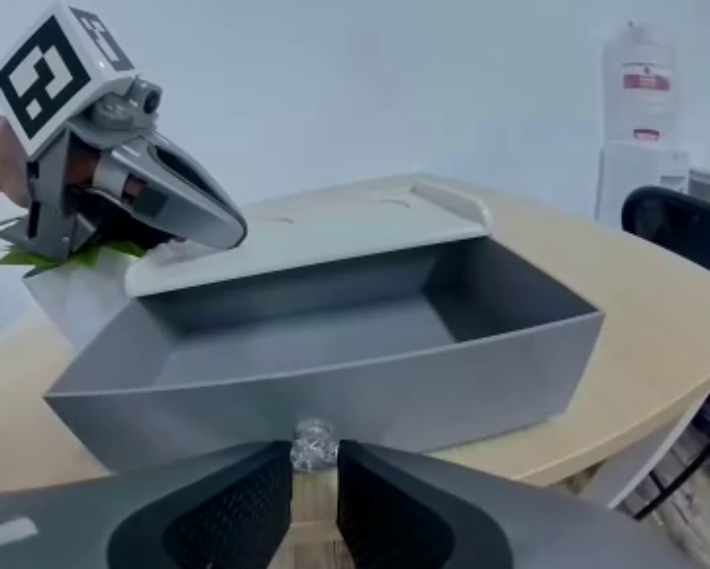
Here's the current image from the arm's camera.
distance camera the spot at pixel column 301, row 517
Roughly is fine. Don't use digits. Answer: four inches
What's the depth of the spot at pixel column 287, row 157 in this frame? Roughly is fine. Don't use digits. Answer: thirty-six inches
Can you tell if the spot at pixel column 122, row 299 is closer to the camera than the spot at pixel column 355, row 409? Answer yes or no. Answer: no
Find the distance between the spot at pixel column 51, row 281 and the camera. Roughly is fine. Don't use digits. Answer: six inches
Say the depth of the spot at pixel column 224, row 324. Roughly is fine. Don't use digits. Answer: nine inches
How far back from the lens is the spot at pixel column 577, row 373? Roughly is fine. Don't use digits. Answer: five inches
